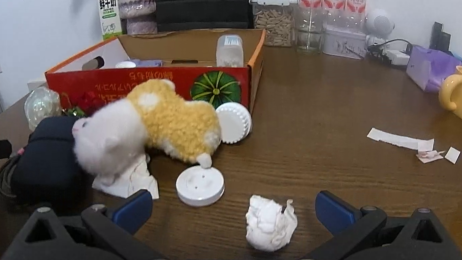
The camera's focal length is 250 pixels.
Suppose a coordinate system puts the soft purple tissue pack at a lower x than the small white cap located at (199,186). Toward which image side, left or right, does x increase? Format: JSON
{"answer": "left"}
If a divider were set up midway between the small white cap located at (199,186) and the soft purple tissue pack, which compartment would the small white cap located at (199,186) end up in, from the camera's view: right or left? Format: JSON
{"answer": "left"}
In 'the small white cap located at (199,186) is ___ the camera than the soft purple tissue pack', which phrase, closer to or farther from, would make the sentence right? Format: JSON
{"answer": "closer to"}
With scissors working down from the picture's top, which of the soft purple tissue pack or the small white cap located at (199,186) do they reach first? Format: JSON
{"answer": "the soft purple tissue pack"}
